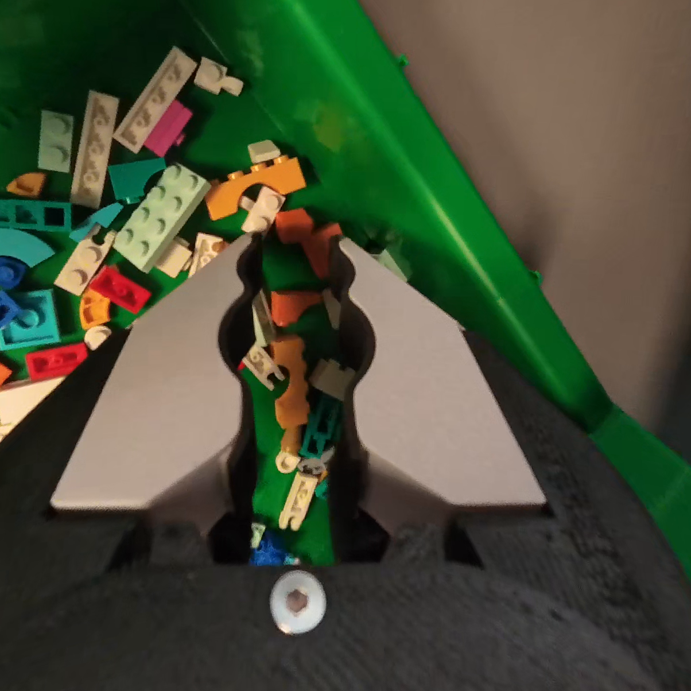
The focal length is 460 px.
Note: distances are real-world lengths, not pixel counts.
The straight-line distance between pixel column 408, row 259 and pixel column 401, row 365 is 7.3 cm.
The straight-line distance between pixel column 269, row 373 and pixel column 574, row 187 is 15.2 cm.
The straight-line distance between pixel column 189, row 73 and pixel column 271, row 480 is 14.2 cm.
